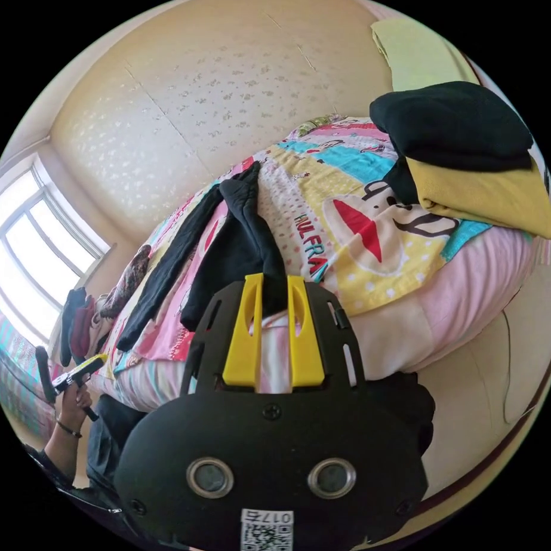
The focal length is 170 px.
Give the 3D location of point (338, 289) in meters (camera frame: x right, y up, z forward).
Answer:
(0.058, -0.012, 0.150)

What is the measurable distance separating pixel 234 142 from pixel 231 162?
0.641ft

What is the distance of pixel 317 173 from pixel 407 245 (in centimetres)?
35.4

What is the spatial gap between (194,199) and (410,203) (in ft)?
4.733

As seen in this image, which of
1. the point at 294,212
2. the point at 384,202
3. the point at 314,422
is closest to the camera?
the point at 314,422

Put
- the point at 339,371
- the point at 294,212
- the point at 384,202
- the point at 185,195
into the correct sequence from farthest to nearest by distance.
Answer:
the point at 185,195 → the point at 294,212 → the point at 384,202 → the point at 339,371

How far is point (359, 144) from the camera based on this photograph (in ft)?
1.367

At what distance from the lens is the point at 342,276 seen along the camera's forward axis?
15.4cm

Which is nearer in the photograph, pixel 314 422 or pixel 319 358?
pixel 314 422

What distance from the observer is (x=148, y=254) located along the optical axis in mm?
703

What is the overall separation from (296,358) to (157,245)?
3.333ft

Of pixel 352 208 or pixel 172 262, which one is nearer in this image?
pixel 352 208

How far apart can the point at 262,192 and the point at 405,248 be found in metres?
0.421

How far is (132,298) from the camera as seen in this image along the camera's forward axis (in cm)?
52.7

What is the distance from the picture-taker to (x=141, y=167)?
117.4 centimetres

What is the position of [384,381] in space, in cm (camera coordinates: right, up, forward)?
(10.4, -9.8, 11.9)

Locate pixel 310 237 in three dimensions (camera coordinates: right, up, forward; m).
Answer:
(0.045, 0.047, 0.206)

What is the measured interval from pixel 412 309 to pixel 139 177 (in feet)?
7.179

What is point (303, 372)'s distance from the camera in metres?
0.060

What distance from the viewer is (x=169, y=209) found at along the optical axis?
5.143ft

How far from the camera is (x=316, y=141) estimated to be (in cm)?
71.5

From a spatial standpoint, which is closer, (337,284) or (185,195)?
(337,284)

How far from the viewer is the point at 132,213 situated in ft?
4.807
